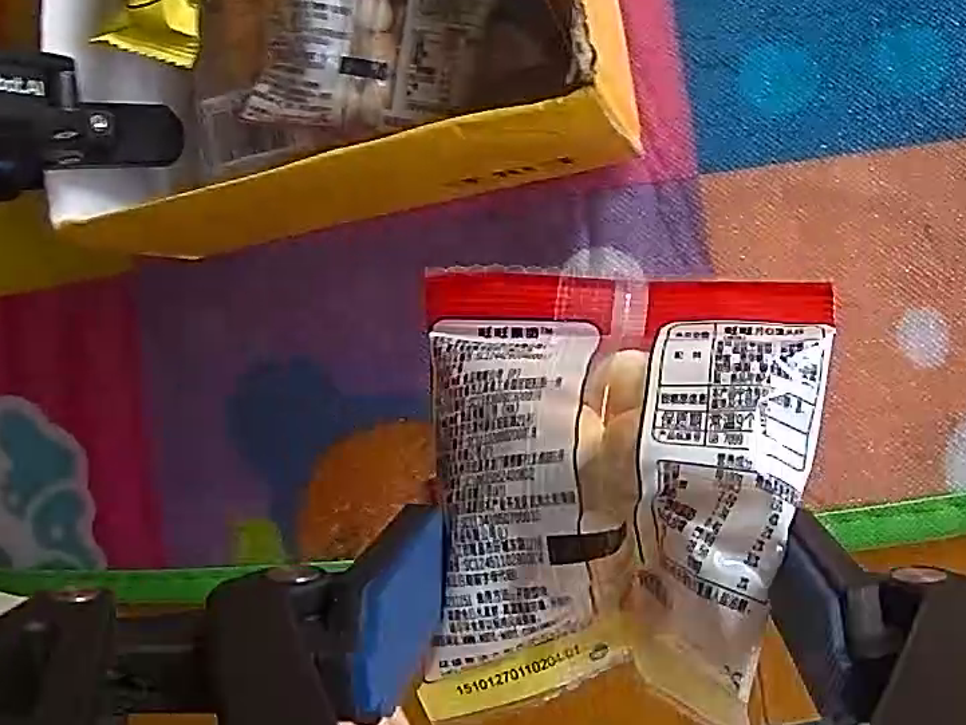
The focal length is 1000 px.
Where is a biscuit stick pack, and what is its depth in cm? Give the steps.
Pixel: (623, 437)
Edge pixels: (441, 499), (793, 512)
Size in the image = √((793 − 441)² + (512 − 499)²) = 352 px
Physical size ≈ 4.4 cm
Depth = focal length × physical size / size in the image = 1000 × 4.4 / 352 = 12.5 cm
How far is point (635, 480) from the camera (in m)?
0.123
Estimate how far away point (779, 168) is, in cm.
29.1
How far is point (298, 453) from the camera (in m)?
0.307
